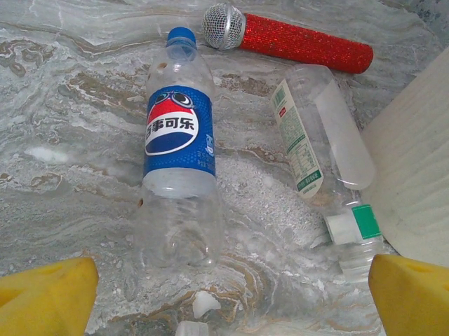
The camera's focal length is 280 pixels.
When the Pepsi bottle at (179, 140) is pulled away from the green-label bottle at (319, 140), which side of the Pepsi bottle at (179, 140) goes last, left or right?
Right.
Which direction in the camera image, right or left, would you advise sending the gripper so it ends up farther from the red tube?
Left.
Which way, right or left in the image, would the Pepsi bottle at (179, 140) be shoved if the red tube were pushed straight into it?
Left.
